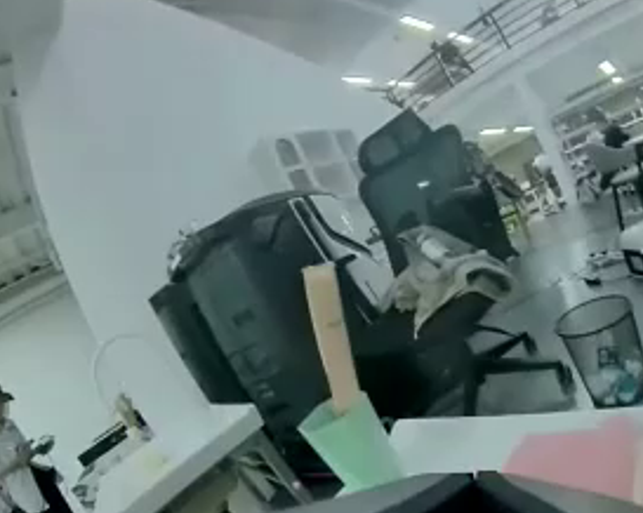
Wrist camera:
<question>What's the z-distance of the spot at <191, 467> from the camera in m?</question>
<answer>approx. 0.77 m</answer>
<question>What depth would a depth sensor at the camera report for the spot at <524, 31> in m?</question>
<answer>approx. 4.89 m</answer>
<question>Depth of the spot at <571, 191> from the viewer in m?</question>
<answer>approx. 4.70 m</answer>
<question>Camera distance of the spot at <295, 260> in m?</question>
<answer>approx. 1.37 m</answer>
<question>Looking at this photo, what's the depth of the spot at <559, 201> in m?</question>
<answer>approx. 4.86 m</answer>
<question>Is the gap between the camera and the spot at <418, 147> smaller than 0.85 m?</question>
<answer>nope</answer>
<question>Say the depth of the spot at <590, 62>. Report lengths in m.</question>
<answer>approx. 4.04 m</answer>
